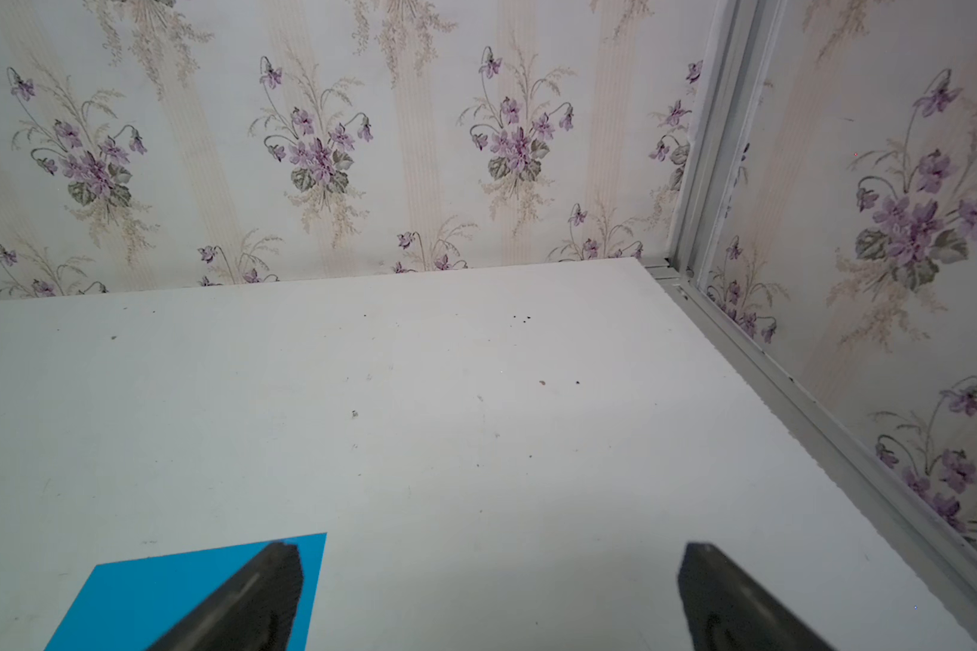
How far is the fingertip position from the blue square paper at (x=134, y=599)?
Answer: 21.5 centimetres
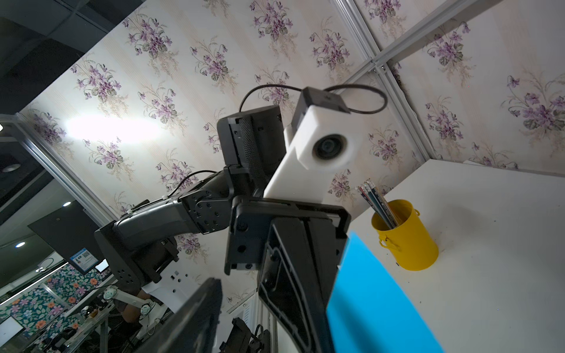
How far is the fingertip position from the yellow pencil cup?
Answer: 41.2 centimetres
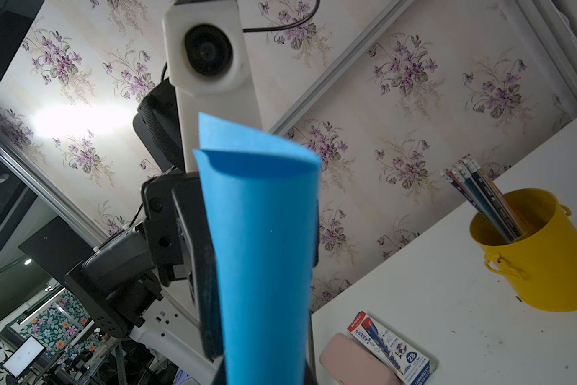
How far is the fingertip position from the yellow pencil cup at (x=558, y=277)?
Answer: 42.3 centimetres
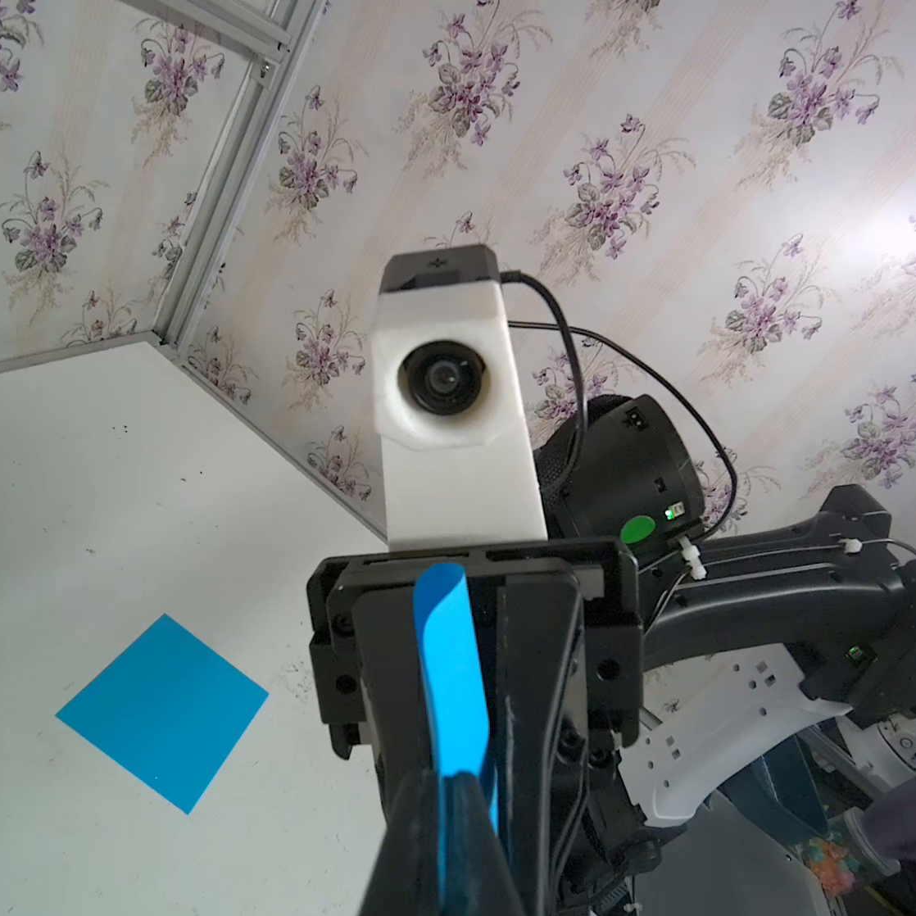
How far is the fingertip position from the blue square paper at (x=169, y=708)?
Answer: 44.4 centimetres
